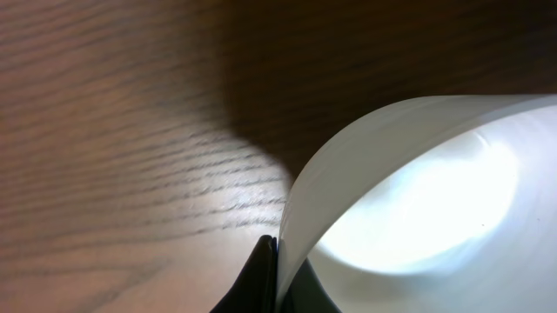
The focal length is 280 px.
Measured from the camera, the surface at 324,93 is 11.1 cm away.
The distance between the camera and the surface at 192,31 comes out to 10.3 cm.
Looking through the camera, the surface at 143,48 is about 10.5 cm away.
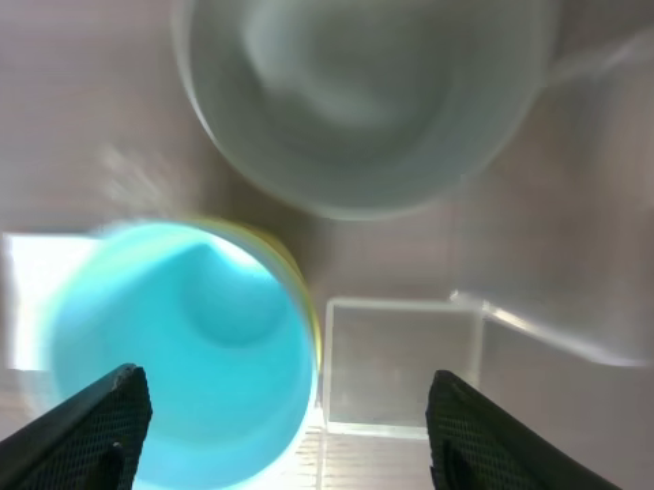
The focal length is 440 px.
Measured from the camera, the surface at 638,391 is 24.0 cm away.
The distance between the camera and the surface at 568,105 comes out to 22.3 cm.
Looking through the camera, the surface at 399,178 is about 17.7 cm away.
